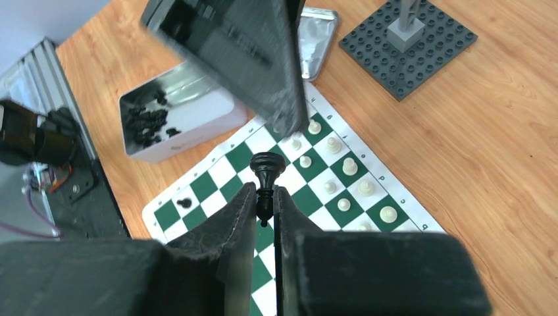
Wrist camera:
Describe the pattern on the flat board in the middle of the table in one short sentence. It has a checkered pattern of green and white squares.
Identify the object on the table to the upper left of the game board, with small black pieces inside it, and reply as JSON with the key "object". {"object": "white box"}
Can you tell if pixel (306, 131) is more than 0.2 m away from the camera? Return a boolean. true
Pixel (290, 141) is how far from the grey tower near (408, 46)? ~0.204 m
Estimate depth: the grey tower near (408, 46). ~0.377 m
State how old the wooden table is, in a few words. Can't tell from the photo.
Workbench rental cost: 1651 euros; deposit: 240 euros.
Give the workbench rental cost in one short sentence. The workbench rental cost is 1651 euros.
